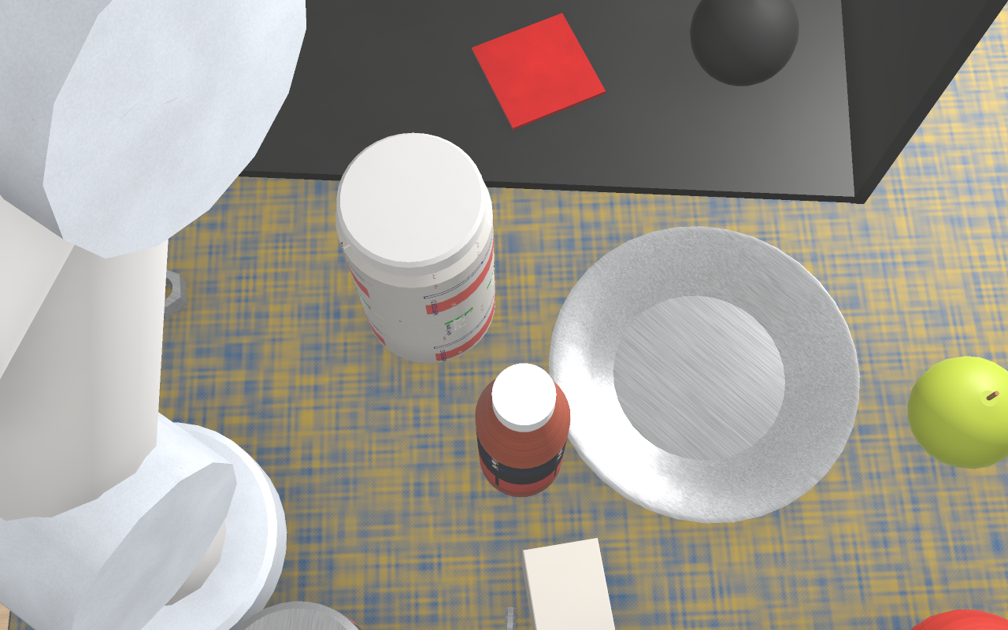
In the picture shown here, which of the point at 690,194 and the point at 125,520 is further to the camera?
the point at 690,194

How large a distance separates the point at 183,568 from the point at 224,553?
0.098 metres

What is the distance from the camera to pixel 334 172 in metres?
0.680

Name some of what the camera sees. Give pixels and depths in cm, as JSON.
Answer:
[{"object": "tile", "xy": [538, 71], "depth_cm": 70.1}, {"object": "jar", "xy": [419, 245], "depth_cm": 51.0}]

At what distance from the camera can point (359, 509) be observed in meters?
0.616

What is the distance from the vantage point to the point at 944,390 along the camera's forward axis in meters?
0.585

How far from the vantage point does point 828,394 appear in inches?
24.53

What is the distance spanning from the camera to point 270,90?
1.031 feet

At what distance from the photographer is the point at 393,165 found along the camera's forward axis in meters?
0.524

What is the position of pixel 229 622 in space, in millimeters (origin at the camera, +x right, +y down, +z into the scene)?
(-143, 160, 562)

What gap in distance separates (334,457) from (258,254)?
0.139 m

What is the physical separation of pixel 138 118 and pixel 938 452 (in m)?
0.480

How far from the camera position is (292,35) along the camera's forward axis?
12.12 inches

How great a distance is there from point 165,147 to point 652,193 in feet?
1.444

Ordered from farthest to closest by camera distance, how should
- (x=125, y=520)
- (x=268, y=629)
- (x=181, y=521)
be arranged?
(x=268, y=629)
(x=181, y=521)
(x=125, y=520)

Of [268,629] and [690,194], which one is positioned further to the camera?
[690,194]

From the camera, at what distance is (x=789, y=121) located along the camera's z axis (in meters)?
0.691

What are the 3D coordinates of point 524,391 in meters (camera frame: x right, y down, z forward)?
(0.009, 0.036, 0.503)
